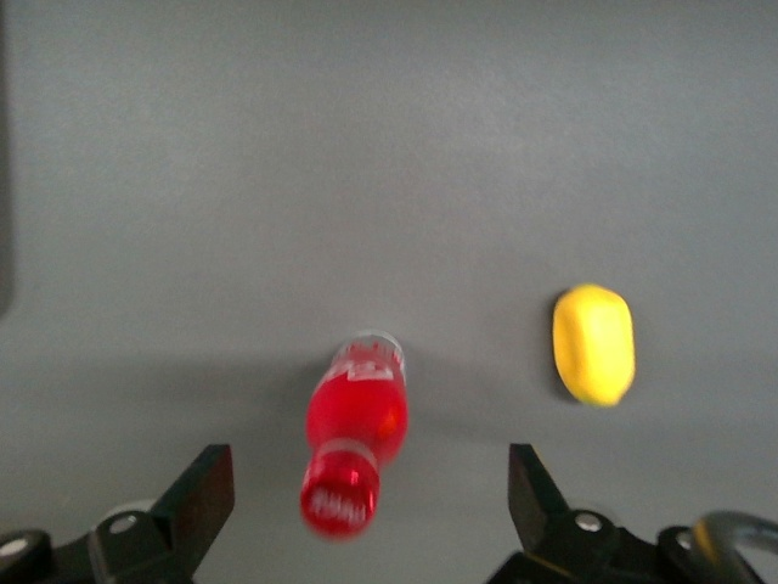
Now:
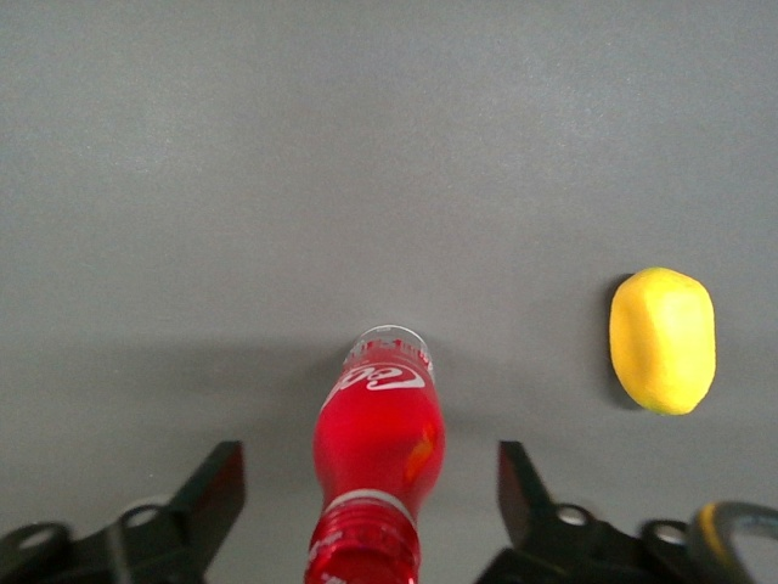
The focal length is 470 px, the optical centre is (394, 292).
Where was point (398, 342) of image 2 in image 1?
[375, 345]
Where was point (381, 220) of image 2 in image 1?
[363, 244]
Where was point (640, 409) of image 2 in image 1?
[577, 403]
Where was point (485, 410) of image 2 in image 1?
[450, 404]
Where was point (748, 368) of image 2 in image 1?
[667, 368]
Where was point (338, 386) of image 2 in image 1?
[325, 378]
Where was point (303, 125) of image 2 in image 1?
[298, 165]
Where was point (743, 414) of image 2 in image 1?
[664, 406]
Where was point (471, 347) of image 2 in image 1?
[438, 350]
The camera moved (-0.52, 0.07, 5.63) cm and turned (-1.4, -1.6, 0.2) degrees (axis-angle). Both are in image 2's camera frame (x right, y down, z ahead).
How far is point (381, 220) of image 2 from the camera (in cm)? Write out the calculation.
Match in image 1: (363, 244)
Lens distortion: small
Corrected for the turn = (363, 244) rotated by (1.4, 1.6, -0.2) degrees = (376, 233)
Disparity in y = 233 - 220 = 13 px
Pixels from centre = 233 - 292 = -59 px
Depth = (focal length * move down - pixels from centre * move ahead) / disparity = (470 * 0.07 - (-59) * 5.63) / 13 = (32.9 - (-332.17)) / 13 = 365.07 / 13 = 28.1 cm
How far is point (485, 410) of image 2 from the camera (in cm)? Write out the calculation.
Match in image 1: (450, 404)
Lens distortion: small
Corrected for the turn = (450, 404) rotated by (1.4, 1.6, -0.2) degrees = (463, 392)
Disparity in x = 463 - 485 = -22 px
Pixels from centre = 463 - 394 = 69 px
Depth = (focal length * move right - pixels from centre * move ahead) / disparity = (470 * (-0.52) - 69 * 5.63) / (-22) = (-244.4 - 388.47) / (-22) = -632.87 / (-22) = 28.8 cm
